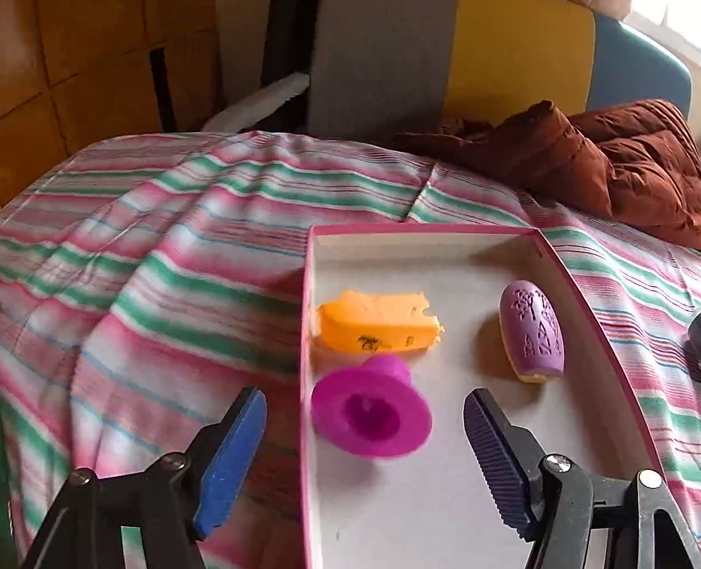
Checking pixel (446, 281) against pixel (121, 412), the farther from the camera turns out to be pixel (446, 281).
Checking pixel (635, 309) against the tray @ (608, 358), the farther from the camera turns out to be pixel (635, 309).
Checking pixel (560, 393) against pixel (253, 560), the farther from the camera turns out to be pixel (560, 393).
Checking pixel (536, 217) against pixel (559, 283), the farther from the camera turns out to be pixel (536, 217).
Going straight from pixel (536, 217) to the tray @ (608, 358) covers 20.4 centimetres.
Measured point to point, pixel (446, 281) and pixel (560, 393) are 11.6 centimetres apart.
